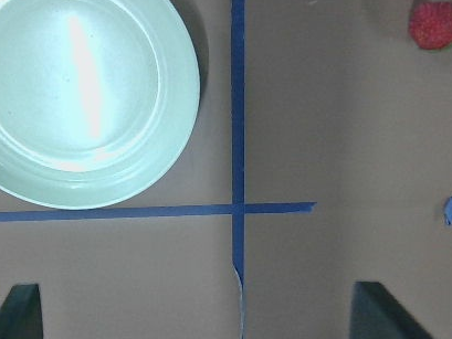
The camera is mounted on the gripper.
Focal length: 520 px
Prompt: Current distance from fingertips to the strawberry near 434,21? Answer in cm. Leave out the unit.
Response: 27.2

